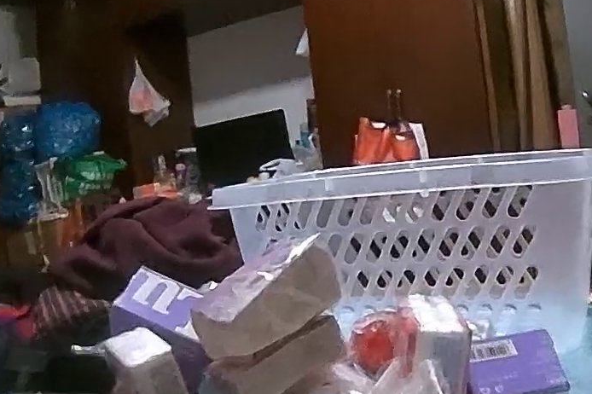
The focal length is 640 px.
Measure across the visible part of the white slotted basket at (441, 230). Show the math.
Real size ≈ 26.1 cm
Edge pixels: (223, 207), (590, 252)
Size in pixels = √((590 - 223)² + (252 - 207)²) = 370 px
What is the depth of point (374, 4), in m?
2.633
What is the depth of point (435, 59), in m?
2.588
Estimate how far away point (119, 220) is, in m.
1.296
